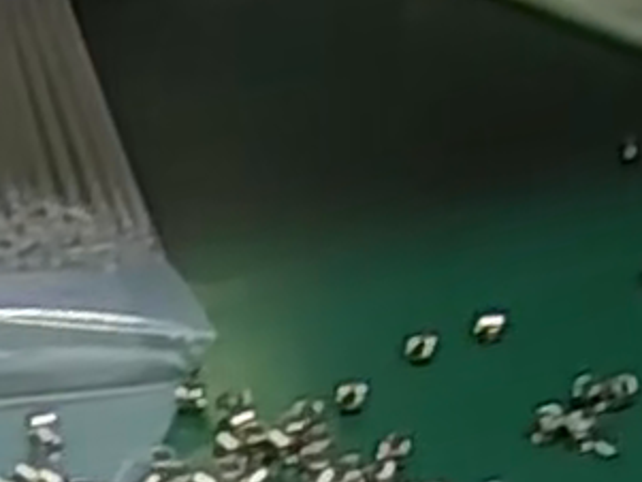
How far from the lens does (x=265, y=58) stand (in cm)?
86.2

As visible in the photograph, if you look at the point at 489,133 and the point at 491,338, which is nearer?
the point at 491,338

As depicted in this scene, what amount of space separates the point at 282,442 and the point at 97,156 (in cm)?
18.2

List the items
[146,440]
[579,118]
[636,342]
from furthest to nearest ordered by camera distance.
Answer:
[579,118], [636,342], [146,440]

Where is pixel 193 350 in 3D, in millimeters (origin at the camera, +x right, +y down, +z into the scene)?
(-46, 40, 598)

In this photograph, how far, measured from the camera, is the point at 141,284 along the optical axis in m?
0.63

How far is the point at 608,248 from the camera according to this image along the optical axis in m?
0.69

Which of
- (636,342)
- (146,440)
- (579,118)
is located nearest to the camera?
(146,440)

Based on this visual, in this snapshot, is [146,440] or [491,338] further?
[491,338]

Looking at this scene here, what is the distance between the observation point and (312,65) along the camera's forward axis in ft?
2.81

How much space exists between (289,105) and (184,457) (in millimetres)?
316

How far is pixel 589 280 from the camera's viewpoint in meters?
0.68

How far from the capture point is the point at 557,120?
2.607ft

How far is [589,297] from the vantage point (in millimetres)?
665

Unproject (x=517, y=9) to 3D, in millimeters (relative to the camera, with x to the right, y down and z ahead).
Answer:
(104, -123, 907)

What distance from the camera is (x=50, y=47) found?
2.571ft

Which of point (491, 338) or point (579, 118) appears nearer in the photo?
point (491, 338)

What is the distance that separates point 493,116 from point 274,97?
0.11 m

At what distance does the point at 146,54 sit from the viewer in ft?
2.82

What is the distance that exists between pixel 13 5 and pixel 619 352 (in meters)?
0.37

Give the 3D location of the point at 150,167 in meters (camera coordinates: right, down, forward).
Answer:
(-0.083, -0.036, 0.803)

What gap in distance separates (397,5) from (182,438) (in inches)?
16.28

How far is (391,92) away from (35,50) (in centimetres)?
17.9
